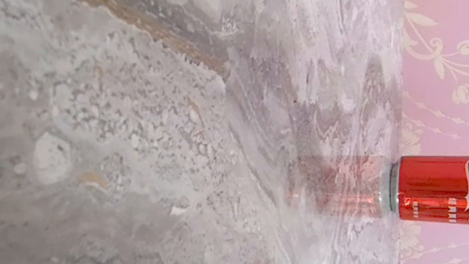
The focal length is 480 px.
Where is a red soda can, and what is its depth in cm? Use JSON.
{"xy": [453, 189], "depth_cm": 47.4}
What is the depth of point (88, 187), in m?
0.113
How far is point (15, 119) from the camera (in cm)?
9.4
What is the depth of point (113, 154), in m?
0.120
